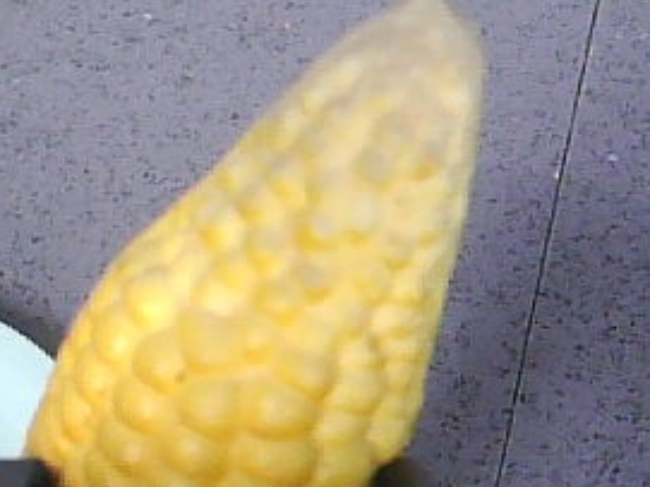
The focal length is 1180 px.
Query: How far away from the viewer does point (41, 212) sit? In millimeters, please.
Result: 456 mm.
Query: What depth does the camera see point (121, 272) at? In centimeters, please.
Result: 11.6 cm.
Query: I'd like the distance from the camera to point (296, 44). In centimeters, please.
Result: 50.3 cm.
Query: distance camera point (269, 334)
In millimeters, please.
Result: 104 mm.
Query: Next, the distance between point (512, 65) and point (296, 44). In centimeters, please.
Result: 9.0 cm.
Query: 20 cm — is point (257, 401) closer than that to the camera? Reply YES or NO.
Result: YES.
